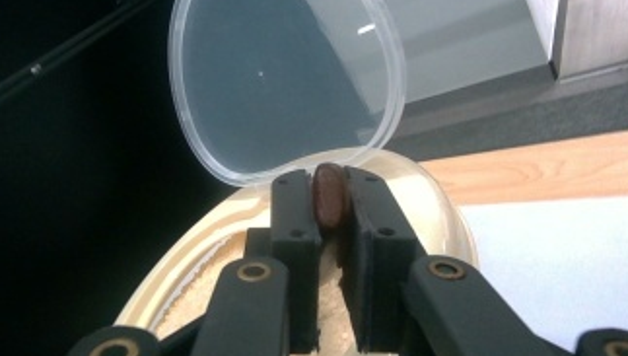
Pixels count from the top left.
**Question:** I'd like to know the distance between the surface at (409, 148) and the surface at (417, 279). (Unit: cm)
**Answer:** ~186.8cm

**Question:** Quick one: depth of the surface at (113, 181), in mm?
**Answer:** ~1225mm

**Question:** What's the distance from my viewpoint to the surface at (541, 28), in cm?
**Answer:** ~169.2cm

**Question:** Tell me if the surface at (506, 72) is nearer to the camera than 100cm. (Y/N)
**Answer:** N

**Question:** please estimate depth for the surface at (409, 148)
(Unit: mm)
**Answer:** ~1890mm

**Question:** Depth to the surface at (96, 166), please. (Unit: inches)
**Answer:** ~46.8in

